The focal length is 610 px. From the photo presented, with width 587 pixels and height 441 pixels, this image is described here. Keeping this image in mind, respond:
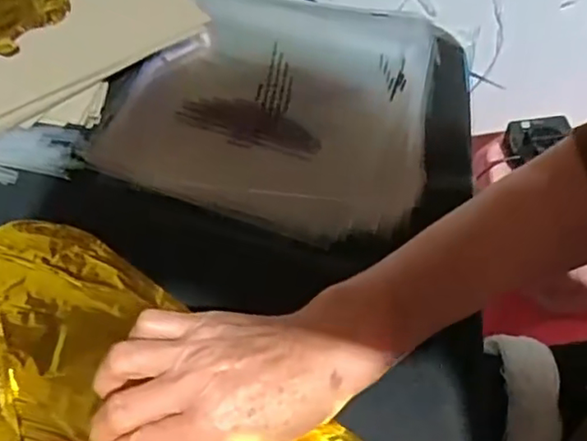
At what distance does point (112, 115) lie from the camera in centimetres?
50.4

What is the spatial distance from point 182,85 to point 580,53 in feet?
1.785

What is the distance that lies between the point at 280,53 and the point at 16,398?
331mm

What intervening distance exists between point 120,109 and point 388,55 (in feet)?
0.745

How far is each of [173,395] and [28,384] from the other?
116mm

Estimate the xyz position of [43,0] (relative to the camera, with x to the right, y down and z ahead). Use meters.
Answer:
(-0.213, -0.187, 0.541)

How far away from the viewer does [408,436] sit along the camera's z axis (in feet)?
1.193

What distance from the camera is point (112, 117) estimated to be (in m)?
0.500

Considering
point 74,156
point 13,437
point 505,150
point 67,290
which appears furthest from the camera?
point 505,150

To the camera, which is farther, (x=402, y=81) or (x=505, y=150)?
(x=505, y=150)

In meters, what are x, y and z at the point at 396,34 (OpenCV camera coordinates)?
(0.089, -0.159, 0.538)

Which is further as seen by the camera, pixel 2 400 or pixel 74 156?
pixel 74 156

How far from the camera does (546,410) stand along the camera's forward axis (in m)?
0.470

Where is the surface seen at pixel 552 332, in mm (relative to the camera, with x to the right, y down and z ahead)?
(291, 127, 680)

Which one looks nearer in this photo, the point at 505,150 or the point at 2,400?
the point at 2,400

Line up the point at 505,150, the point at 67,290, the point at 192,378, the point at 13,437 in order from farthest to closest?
the point at 505,150 → the point at 67,290 → the point at 13,437 → the point at 192,378

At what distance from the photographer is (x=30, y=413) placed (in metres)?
0.370

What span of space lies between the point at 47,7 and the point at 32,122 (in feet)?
0.391

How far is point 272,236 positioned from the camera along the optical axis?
17.14 inches

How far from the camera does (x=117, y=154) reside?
475 mm

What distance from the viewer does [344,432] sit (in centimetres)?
36.2

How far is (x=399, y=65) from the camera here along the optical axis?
52.1 centimetres

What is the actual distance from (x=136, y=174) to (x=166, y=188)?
0.087 ft
